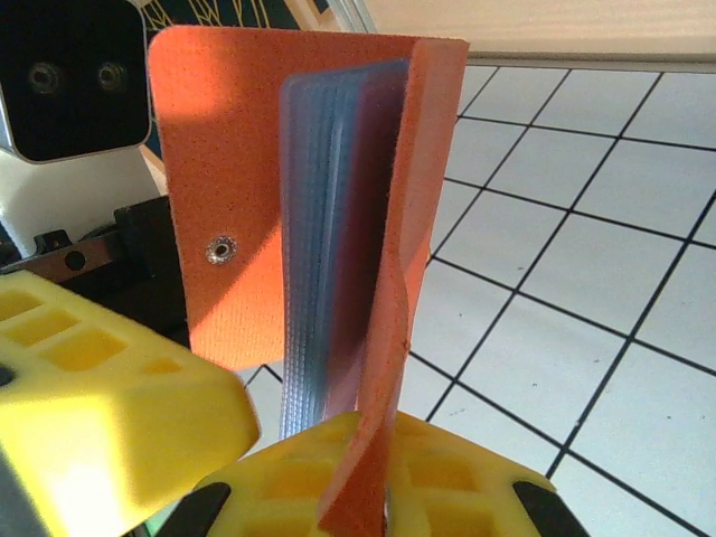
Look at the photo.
Operator: The card holder at (x=223, y=168), left of the hand or right of it?
Robot: left
Operator: Estimate how much forward motion is left before the fingertips draw even with the card holder at (x=223, y=168). Use cm. Number only.
Robot: 3.6
